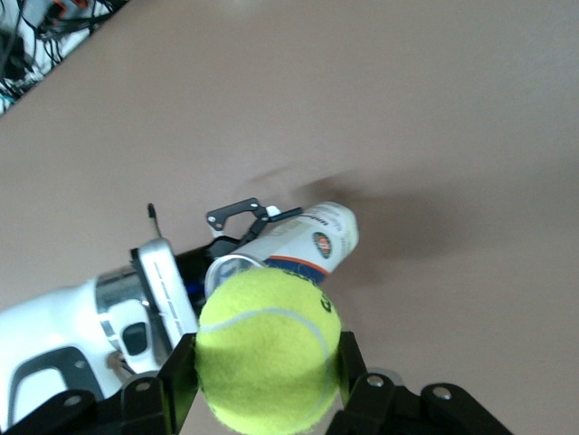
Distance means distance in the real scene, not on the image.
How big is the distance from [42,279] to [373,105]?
2.903 feet

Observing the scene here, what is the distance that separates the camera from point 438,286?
1.344 feet

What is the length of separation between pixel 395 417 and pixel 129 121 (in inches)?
23.87

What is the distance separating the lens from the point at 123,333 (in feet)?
0.926

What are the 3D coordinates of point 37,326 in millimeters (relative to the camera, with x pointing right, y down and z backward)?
(-216, 92, -295)

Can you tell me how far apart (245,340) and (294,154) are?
35.2 centimetres

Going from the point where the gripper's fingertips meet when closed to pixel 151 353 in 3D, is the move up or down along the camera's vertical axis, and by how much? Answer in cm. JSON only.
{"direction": "down", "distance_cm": 4.6}

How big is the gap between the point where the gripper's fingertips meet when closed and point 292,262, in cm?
13.5

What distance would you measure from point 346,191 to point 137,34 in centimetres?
40.1

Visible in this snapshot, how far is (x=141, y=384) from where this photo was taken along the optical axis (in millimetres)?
112

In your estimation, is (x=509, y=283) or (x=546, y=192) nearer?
(x=546, y=192)

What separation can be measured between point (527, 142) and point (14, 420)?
19.74 inches

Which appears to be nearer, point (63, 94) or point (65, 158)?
point (63, 94)

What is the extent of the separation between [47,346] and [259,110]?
345 mm

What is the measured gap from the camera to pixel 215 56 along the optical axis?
474 mm

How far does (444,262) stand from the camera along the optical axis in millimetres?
400

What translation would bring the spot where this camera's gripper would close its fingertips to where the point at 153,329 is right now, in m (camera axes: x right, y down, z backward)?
(-0.099, 0.028, -0.112)

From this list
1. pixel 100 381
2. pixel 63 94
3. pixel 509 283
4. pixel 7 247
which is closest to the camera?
pixel 100 381

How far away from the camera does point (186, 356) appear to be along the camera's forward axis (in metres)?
0.134

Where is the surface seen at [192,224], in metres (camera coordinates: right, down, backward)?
(-0.161, 0.009, -0.567)

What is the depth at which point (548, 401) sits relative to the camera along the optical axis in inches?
15.13

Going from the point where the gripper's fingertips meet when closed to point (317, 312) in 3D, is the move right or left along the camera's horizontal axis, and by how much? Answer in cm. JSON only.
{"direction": "right", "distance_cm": 2.1}

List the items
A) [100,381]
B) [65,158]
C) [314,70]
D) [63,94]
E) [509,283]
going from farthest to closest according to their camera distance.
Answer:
[65,158] → [63,94] → [314,70] → [509,283] → [100,381]

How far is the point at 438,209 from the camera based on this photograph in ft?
1.281

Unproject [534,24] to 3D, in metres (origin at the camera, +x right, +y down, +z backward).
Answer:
(0.219, -0.175, -0.314)

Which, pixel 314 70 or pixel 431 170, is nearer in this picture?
pixel 431 170

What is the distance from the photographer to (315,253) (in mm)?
327
